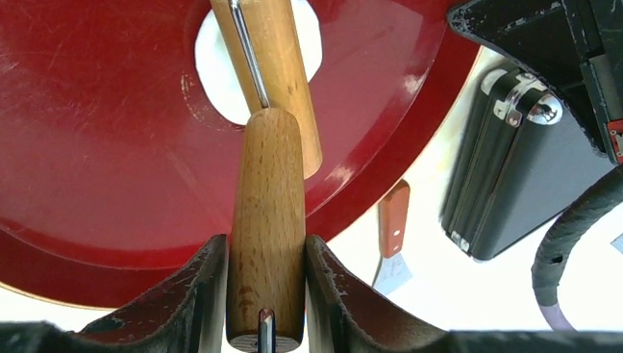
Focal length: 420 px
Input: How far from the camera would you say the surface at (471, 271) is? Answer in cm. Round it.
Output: 66 centimetres
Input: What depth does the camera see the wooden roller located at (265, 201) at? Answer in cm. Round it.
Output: 14 centimetres
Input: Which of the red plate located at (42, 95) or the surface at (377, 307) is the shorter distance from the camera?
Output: The surface at (377, 307)
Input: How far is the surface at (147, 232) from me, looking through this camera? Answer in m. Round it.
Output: 0.24 metres
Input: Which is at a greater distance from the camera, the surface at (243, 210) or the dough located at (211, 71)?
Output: The dough located at (211, 71)
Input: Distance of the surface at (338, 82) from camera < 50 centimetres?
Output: Yes
